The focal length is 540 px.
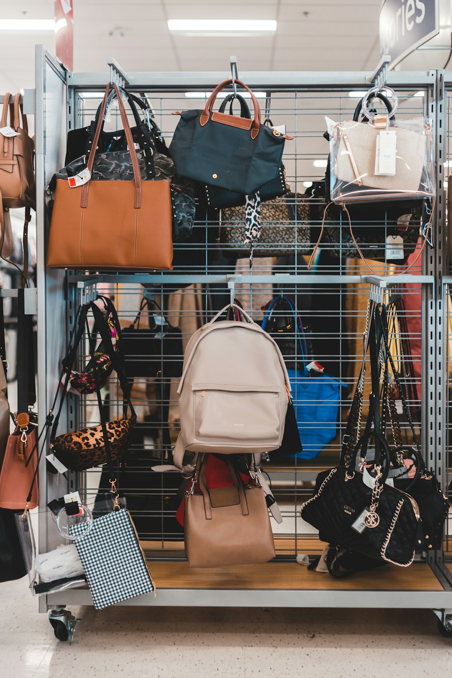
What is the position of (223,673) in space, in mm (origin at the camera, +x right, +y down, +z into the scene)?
(-10, 1172, 1890)

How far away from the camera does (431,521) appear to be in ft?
6.57

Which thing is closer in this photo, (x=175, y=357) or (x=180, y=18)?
(x=175, y=357)

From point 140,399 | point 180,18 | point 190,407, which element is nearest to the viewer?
point 190,407

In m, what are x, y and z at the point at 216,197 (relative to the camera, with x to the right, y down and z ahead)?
(-0.04, -0.57, 2.15)

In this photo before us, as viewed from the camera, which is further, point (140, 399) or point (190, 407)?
point (140, 399)

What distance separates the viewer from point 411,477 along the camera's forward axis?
7.30 ft

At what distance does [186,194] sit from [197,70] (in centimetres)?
484

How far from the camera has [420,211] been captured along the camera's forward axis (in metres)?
2.36

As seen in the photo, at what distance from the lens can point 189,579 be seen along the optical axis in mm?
2154

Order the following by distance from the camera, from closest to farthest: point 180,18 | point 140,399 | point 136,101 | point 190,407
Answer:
point 190,407 < point 136,101 < point 140,399 < point 180,18

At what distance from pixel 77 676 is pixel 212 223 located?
1.92m

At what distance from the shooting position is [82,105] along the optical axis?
2383 millimetres

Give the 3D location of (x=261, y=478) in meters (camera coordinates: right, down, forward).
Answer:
(0.14, 0.54, 2.09)

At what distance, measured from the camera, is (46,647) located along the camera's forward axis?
2053mm

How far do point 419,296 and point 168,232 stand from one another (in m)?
2.15

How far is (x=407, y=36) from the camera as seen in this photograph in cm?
283

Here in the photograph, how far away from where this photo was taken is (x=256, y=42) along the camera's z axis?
17.9ft

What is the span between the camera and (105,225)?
195cm

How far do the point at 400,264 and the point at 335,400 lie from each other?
71 cm

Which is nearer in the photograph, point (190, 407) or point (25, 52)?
point (190, 407)

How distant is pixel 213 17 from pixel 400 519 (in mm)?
4831

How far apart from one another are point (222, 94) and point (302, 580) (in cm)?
289
